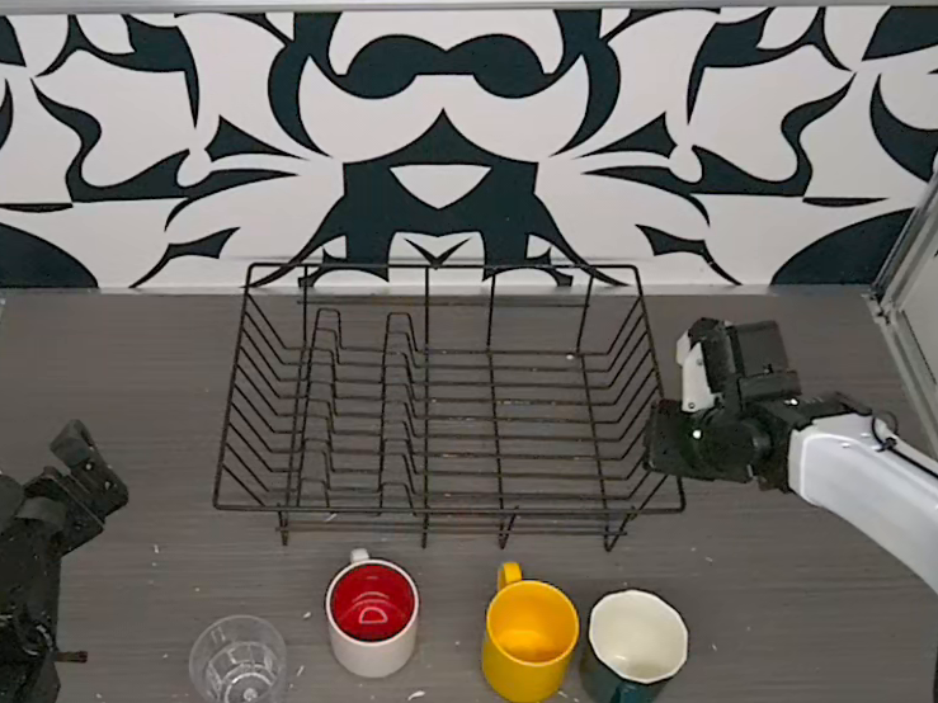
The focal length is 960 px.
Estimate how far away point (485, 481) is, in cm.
104.1
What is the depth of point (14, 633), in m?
0.563
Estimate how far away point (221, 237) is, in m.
1.226
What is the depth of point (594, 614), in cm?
83.6
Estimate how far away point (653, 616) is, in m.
0.840
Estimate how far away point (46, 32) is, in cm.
101.3
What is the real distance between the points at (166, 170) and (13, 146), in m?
0.174
